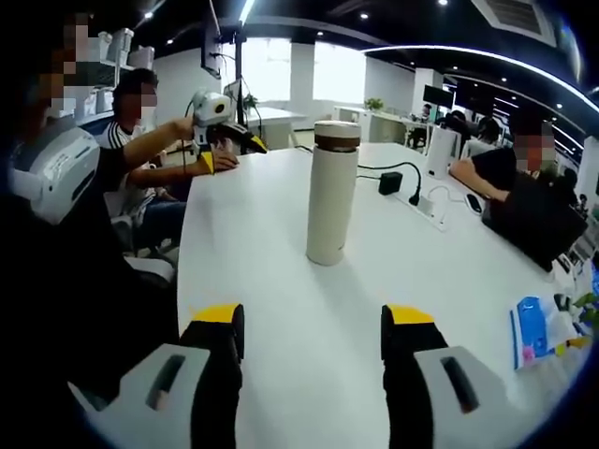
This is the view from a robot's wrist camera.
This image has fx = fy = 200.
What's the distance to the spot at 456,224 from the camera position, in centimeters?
44.0
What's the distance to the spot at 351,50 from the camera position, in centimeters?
397.6
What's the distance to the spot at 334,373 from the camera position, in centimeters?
18.5
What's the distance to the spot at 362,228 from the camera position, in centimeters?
41.9
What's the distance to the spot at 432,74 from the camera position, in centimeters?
392.1
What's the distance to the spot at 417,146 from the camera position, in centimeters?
366.6
